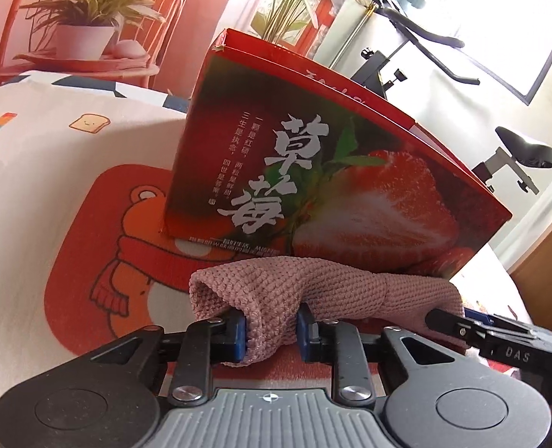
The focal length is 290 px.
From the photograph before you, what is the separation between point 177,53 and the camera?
0.612m

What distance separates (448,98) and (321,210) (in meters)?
1.245

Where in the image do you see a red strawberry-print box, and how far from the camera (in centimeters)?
[316,182], 17.2 centimeters

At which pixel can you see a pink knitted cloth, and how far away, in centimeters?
(316,285), 15.7 centimeters

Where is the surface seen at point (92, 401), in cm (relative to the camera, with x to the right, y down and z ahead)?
(-4.3, 4.0, 4.6)

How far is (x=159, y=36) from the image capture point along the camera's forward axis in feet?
1.791

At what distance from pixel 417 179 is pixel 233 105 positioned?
0.129 meters

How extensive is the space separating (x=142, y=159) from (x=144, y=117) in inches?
3.88

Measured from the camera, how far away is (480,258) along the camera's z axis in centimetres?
46.8

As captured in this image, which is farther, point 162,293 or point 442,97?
point 442,97

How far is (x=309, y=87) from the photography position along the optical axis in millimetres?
134

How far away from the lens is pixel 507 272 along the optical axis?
529 millimetres

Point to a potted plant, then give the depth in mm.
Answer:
[81, 33], 408 mm

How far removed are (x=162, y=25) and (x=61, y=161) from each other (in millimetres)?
546

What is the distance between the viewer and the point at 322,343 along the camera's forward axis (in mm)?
94

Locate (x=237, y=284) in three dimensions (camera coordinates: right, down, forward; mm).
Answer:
(-17, 28, 128)

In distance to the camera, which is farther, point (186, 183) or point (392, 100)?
point (392, 100)

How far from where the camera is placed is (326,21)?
2.515 feet

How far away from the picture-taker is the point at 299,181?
170 millimetres

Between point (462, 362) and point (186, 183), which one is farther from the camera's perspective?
point (186, 183)
